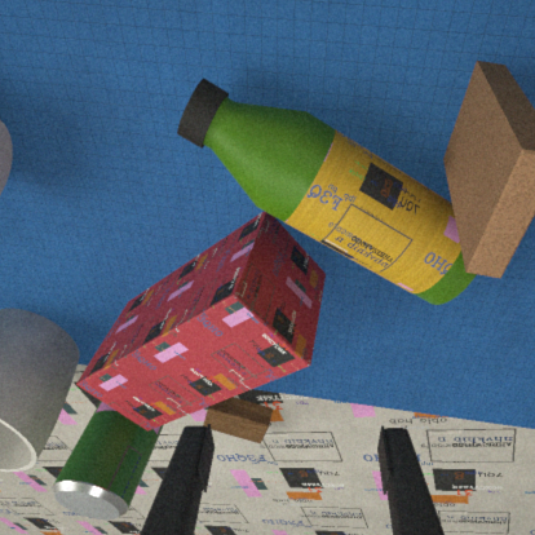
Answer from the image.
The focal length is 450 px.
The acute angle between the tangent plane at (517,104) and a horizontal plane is 90°.
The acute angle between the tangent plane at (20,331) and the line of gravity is 13°.
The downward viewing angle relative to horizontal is 50°.
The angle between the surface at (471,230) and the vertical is 0°.
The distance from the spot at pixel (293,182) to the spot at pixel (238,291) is 6.1 cm.
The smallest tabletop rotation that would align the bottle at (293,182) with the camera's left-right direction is 26°.
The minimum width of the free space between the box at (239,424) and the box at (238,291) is 6.4 cm.
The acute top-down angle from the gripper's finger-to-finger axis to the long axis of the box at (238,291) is 39°.
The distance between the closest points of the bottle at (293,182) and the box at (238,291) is 2.1 cm.
